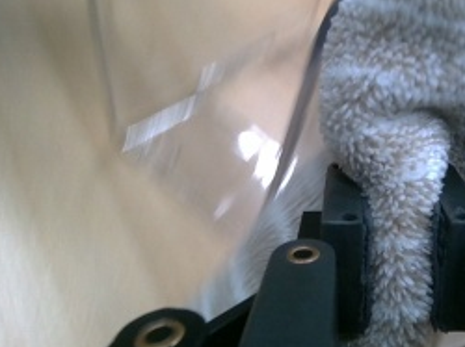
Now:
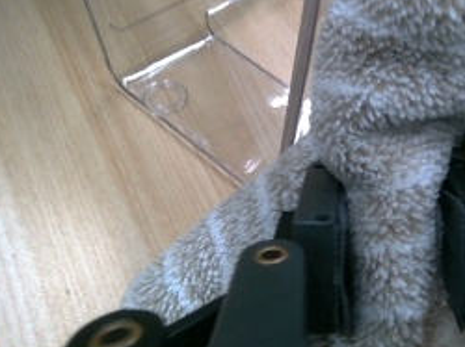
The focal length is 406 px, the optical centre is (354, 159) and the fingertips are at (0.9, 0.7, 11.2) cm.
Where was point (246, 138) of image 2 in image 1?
[232, 198]
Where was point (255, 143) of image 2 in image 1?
[241, 204]
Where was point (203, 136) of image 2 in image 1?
[196, 196]
